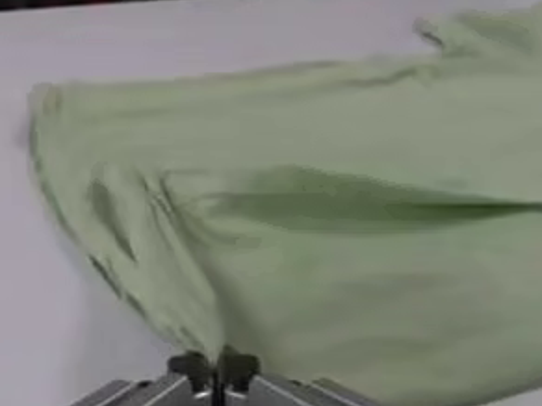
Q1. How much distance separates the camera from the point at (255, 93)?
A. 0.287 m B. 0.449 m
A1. B

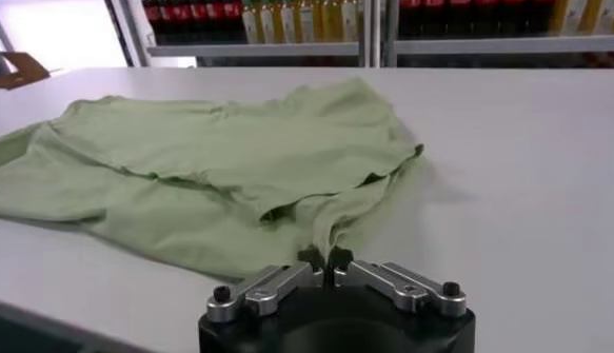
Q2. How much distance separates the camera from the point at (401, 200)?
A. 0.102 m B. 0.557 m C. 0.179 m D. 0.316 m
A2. D

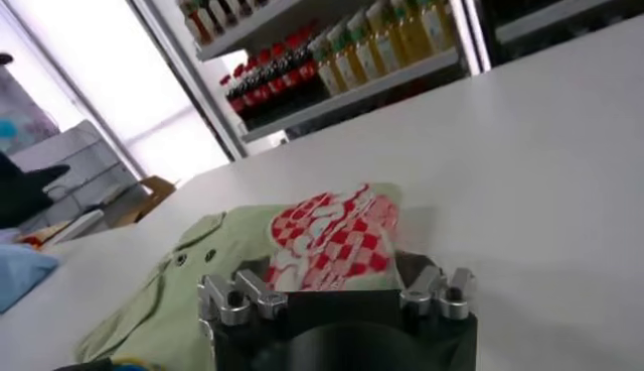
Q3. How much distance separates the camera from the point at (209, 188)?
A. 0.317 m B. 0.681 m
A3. B

